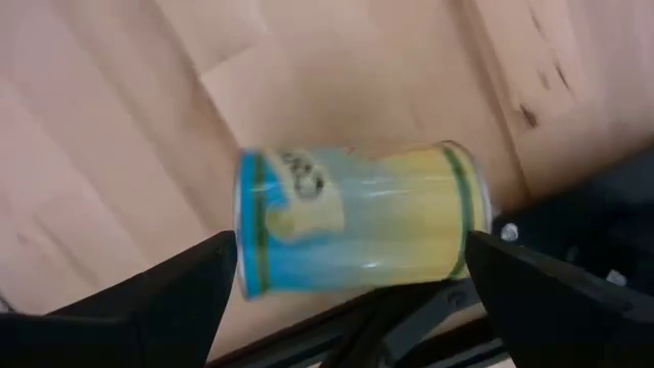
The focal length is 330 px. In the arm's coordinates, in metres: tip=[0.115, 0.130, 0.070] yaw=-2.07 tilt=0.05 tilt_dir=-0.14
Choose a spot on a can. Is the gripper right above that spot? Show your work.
Can: at (355, 218)
Spot straight below the gripper: (354, 234)
Gap right in the picture ≈ 0.001 m
Gap up in the picture ≈ 0.005 m
Picture right, in the arm's axes = (cos(yaw), sin(yaw)) = (cos(-2.07), sin(-2.07)) = (-0.479, -0.878)
Picture up, in the arm's axes = (-sin(yaw), cos(yaw)) = (0.878, -0.479)
Move = gap right × picture right + gap up × picture up = 0.001 × (-0.479, -0.878) + 0.005 × (0.878, -0.479) = (0.004, -0.003) m
Goal = tip + move = (0.115, 0.130) + (0.004, -0.003) = (0.119, 0.127) m
Distance to move = √(0.004² + (-0.003)²) = 0.005 m
Lined up (within 0.02 m)? 0.005 < 0.02, so yes
